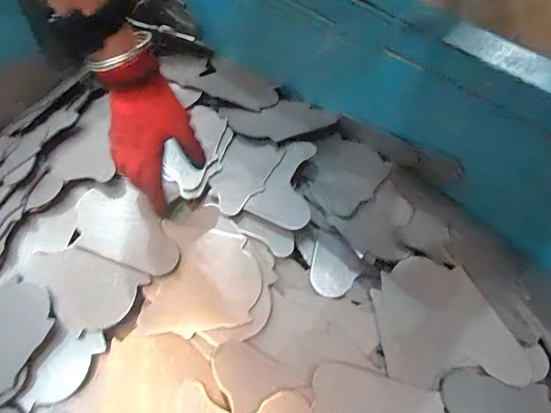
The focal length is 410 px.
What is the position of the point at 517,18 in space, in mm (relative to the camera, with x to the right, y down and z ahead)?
(487, -384, 863)

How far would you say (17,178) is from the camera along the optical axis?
19.48 inches

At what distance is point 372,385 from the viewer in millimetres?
419

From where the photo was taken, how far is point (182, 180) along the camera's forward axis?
49.7 cm

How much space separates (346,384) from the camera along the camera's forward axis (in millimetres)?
414

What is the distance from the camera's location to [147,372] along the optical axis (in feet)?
1.34

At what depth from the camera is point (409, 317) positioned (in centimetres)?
45.5

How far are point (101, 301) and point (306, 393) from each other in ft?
0.76

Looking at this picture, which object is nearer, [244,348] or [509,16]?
[244,348]

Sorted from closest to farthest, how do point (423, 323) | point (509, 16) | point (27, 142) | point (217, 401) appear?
point (217, 401), point (423, 323), point (27, 142), point (509, 16)

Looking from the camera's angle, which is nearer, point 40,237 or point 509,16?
point 40,237

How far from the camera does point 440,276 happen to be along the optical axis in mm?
476

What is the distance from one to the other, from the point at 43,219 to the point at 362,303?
390 mm

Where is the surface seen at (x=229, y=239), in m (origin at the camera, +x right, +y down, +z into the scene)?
(-0.056, 0.038, 0.473)

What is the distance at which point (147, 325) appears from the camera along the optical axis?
42.4cm

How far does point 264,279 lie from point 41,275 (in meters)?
0.25

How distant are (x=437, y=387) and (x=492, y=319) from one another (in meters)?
0.10

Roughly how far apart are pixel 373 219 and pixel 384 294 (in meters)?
0.09

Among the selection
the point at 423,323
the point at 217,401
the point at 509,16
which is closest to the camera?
the point at 217,401

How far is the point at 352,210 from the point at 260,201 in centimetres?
11.4

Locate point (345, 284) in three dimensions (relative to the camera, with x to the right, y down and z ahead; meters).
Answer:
(0.076, 0.086, 0.470)

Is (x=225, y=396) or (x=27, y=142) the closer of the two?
(x=225, y=396)

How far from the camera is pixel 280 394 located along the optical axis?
402 mm
